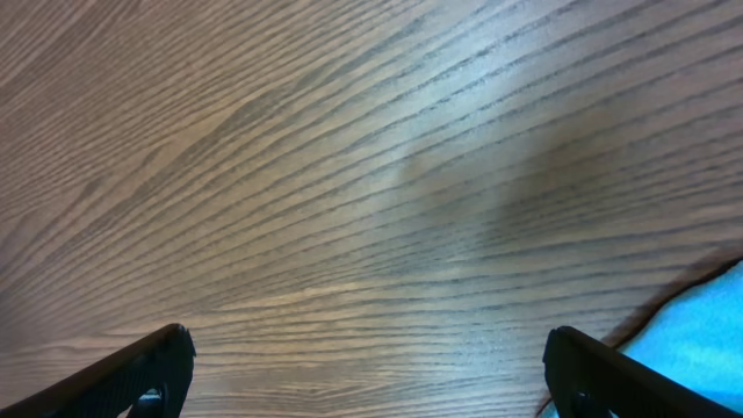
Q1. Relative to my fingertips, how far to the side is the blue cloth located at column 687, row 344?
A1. 144 mm right

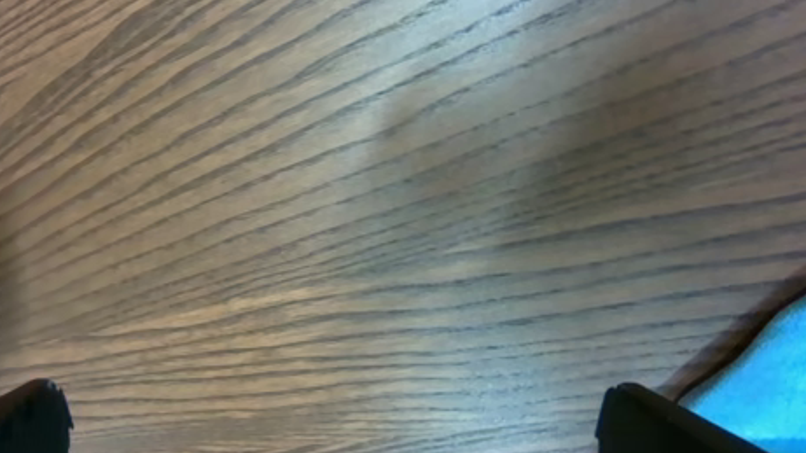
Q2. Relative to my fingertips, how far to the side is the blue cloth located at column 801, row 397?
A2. 142 mm right

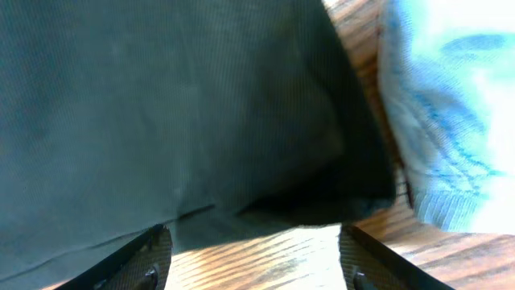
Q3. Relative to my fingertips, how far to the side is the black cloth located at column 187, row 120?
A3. 25 mm left

